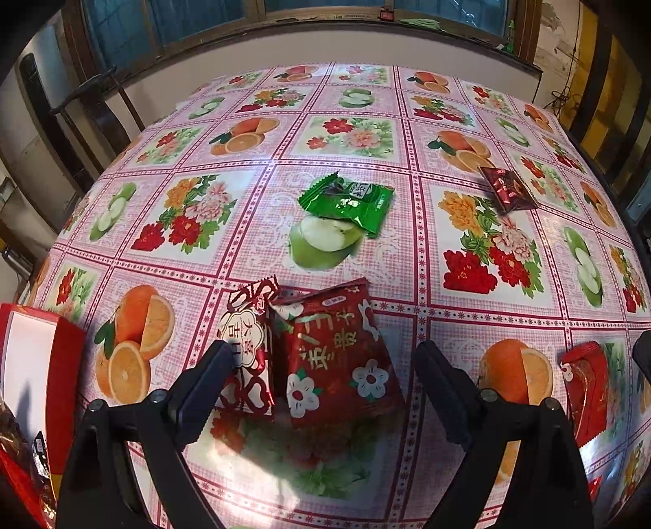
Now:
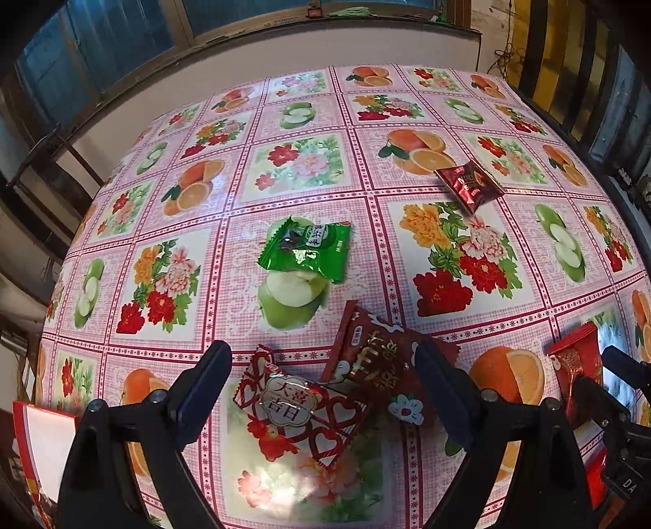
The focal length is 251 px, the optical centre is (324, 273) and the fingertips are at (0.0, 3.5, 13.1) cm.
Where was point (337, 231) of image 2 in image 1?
[380, 192]
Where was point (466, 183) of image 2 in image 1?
[505, 185]
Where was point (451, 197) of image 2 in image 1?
[488, 196]
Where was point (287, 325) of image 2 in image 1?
[312, 266]
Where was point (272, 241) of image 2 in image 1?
[316, 187]
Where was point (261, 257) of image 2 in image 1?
[301, 198]
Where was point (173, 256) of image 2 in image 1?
[210, 188]
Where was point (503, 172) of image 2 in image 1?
[540, 191]
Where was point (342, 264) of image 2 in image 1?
[379, 222]
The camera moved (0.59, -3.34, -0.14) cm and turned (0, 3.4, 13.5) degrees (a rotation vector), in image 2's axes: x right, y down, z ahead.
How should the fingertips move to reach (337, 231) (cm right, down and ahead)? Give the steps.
In image 1: (380, 192)
Lens distortion: too large to triangulate
Depth by eye ≈ 16.3 cm
Right of the camera = (x - centre x) × depth / focal length = (337 - 324) × 16.3 / 251 = 0.8 cm
Down from the camera = (y - centre y) × depth / focal length = (231 - 273) × 16.3 / 251 = -2.7 cm
Offset = (right, down, depth) - fingertips = (0.8, -2.7, 16.3) - (0.0, 3.5, 13.1) = (0.8, -6.2, 3.2) cm
Is that point where the fingertips would close? no
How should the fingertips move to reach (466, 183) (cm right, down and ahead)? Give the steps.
In image 1: (505, 185)
Lens distortion: too large to triangulate
Depth by eye ≈ 16.7 cm
Right of the camera ≈ 11.3 cm
Down from the camera ≈ -7.2 cm
Offset = (right, down, depth) - fingertips = (11.3, -7.2, 16.7) - (0.0, 3.5, 13.1) = (11.3, -10.7, 3.6) cm
Is that point where the fingertips would close? no
